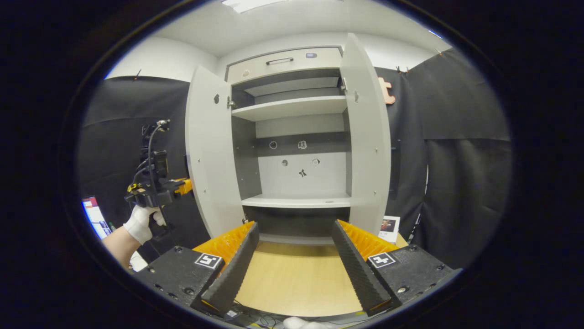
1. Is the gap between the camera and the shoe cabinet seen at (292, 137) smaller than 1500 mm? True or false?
true
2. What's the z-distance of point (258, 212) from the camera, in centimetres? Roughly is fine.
approximately 79 cm
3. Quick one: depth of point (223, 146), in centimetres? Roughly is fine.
approximately 51 cm
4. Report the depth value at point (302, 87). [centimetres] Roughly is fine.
approximately 66 cm
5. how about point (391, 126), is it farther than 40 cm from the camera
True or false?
true
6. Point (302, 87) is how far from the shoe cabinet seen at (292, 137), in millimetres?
approximately 331 mm
